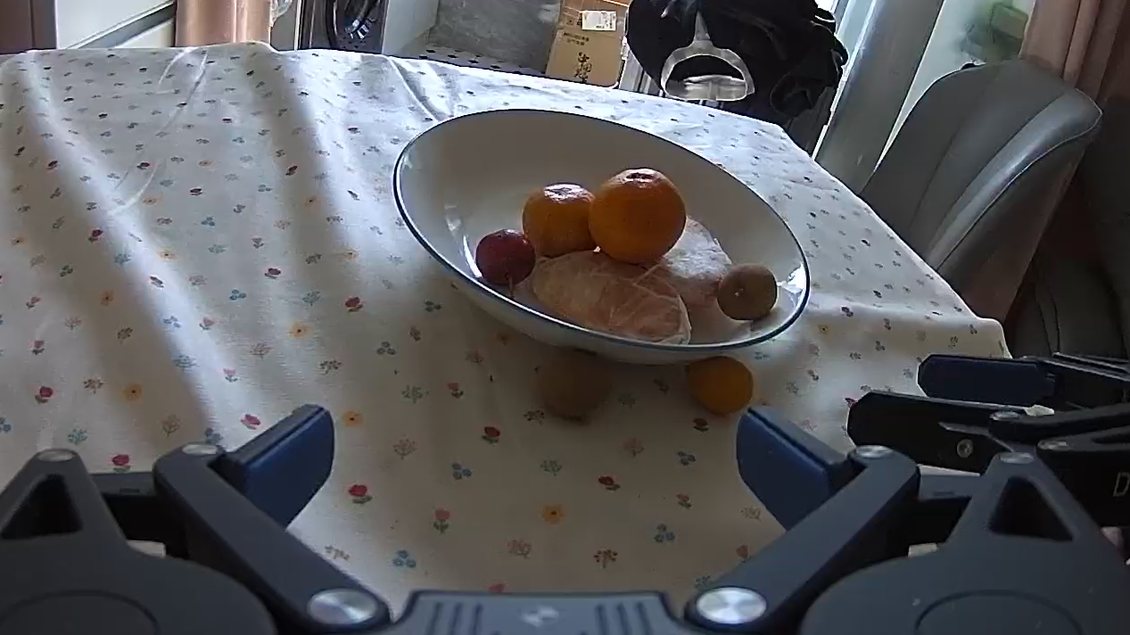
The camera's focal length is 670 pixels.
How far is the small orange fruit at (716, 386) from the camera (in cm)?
28.3
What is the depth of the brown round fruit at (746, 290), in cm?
29.5
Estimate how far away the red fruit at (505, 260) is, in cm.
29.4
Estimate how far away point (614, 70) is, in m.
2.442
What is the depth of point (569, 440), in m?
0.240
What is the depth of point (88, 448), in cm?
17.9
